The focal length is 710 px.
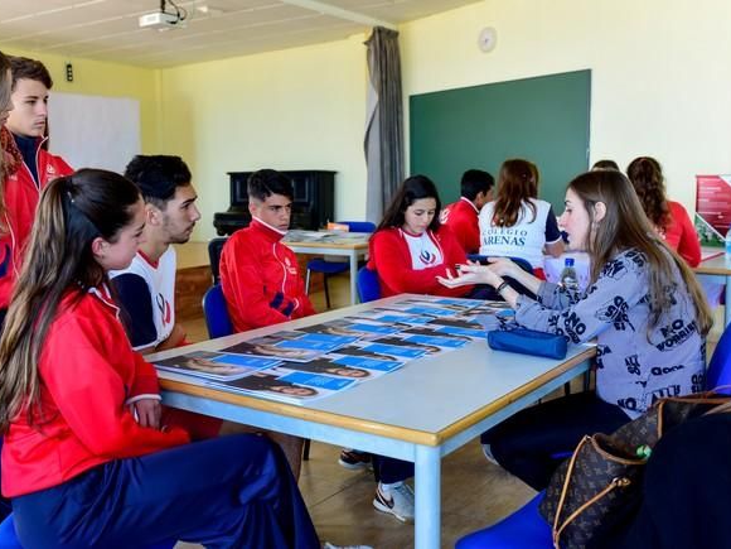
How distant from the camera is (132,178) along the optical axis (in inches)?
81.9

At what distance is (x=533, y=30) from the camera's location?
19.6ft

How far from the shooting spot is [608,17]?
5532 mm

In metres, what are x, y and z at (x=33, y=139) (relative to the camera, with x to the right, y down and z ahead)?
(-0.99, -0.40, 2.09)

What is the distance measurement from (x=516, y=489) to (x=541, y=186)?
4006mm

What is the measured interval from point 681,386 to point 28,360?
4.78 ft

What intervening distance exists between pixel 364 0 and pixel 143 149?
4.70m

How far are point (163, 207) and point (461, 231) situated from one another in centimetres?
282

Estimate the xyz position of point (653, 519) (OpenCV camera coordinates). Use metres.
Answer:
(0.38, 0.32, 0.94)

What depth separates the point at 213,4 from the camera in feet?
20.7

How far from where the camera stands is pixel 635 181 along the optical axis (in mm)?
3599

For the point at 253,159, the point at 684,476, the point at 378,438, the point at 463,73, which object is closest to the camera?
the point at 684,476

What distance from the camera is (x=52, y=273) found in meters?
1.33

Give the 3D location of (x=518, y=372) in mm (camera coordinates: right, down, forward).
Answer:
(336, 216, 1555)

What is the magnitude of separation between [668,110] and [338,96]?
3.63m

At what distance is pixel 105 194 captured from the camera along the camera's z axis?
4.57ft

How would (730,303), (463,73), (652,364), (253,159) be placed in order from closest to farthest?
(652,364)
(730,303)
(463,73)
(253,159)

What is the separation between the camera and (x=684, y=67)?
5206mm

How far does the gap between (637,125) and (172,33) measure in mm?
4867

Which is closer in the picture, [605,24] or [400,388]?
[400,388]

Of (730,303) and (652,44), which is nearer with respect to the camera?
(730,303)

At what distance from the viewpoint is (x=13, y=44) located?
800 centimetres
